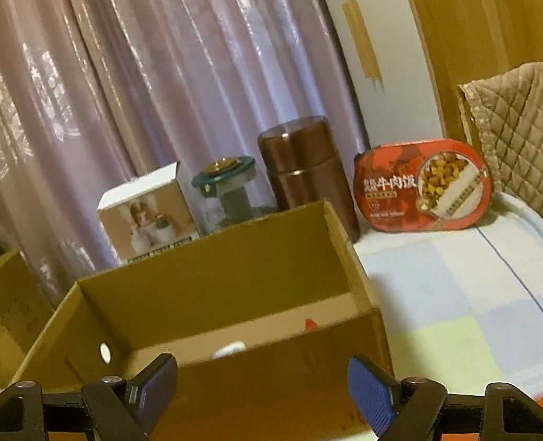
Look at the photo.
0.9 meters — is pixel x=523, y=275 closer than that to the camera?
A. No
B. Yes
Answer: B
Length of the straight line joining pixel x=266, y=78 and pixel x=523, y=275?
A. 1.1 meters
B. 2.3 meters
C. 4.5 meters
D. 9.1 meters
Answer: A
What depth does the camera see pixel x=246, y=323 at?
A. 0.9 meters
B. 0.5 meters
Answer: B
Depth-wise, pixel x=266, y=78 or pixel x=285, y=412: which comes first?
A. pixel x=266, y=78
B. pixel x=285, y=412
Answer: B
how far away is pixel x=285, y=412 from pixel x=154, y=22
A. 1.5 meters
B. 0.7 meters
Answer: A
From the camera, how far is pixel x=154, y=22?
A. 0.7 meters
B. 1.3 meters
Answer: B
